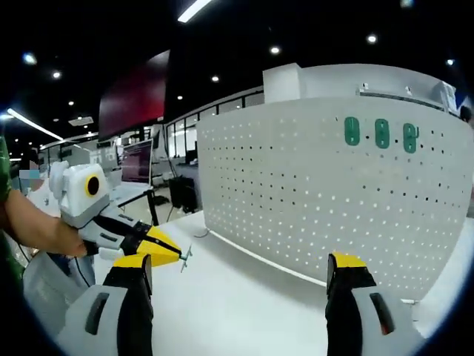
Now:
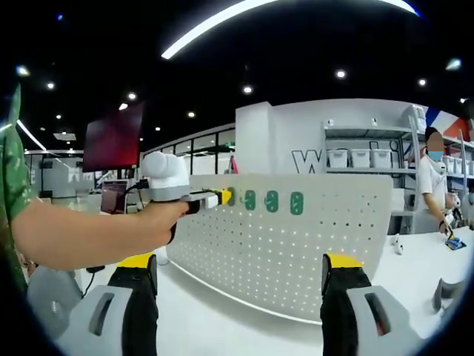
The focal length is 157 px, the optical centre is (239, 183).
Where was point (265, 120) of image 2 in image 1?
[295, 83]
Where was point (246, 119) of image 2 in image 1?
[274, 82]
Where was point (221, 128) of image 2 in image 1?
[248, 92]
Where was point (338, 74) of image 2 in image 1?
[369, 39]
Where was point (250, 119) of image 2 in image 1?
[279, 81]
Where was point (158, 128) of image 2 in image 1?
[180, 97]
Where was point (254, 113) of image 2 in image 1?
[283, 75]
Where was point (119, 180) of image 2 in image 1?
[142, 142]
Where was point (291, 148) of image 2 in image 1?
hidden
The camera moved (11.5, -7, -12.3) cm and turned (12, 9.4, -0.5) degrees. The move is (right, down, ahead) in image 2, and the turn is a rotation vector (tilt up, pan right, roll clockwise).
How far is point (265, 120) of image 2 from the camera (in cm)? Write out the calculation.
Match in image 1: (295, 83)
Lens distortion: too large to triangulate
Estimated depth: about 263.4 cm
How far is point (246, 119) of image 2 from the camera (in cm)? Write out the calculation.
Match in image 1: (274, 82)
Lens distortion: too large to triangulate
Estimated depth: about 285.3 cm
